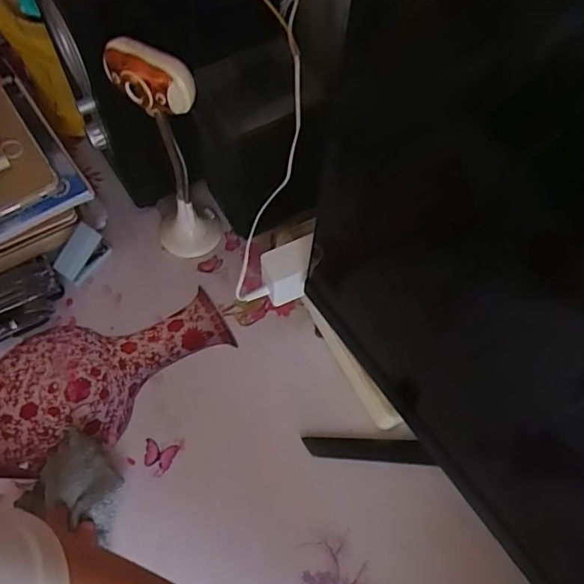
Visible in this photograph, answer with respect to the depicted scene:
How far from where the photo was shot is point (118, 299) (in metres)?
0.515

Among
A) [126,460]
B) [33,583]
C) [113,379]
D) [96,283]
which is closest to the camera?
[33,583]

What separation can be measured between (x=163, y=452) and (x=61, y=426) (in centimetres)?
10.8

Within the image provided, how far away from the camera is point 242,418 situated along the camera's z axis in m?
0.451

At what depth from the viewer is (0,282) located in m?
0.480

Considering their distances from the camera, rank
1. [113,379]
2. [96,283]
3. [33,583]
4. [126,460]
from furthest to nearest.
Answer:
[96,283] → [113,379] → [126,460] → [33,583]

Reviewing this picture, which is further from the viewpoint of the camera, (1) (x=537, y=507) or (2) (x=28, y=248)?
(2) (x=28, y=248)

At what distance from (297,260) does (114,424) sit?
23.8cm

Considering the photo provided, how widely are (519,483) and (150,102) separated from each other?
1.524 feet

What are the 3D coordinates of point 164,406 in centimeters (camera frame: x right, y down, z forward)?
(-12.8, 11.4, 45.2)

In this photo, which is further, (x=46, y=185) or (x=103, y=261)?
(x=103, y=261)

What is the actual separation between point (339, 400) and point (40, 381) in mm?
305

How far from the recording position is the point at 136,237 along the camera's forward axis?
1.855ft

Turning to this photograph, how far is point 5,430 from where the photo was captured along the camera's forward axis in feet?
1.396

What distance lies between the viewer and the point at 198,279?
1.727ft

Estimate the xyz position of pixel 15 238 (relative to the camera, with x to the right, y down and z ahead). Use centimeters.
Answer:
(-28.8, -5.4, 48.3)

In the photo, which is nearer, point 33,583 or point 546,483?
point 33,583

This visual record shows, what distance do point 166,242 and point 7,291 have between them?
17.7 cm

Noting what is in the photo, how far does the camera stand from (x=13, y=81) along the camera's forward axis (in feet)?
1.874

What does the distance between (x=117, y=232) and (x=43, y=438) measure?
25.9cm

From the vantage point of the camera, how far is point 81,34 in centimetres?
51.2

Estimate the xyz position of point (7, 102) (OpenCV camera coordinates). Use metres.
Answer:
(-0.317, -0.205, 0.537)

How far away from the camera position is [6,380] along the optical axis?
17.87 inches
